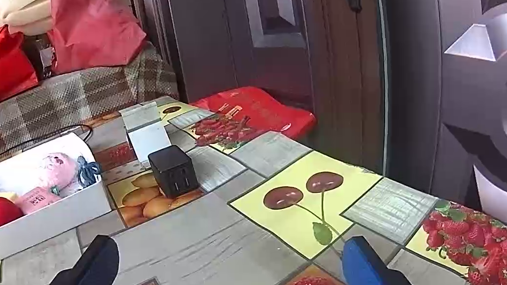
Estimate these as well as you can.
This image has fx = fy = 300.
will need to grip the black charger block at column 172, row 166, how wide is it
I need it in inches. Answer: 1.8 inches
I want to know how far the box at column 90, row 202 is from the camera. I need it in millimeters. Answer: The camera is 311 millimeters from the box at column 90, row 202.
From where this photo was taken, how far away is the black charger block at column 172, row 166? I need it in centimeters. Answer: 33.3 centimeters from the camera.
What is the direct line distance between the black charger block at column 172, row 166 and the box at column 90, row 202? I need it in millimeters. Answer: I'd say 103 millimeters.
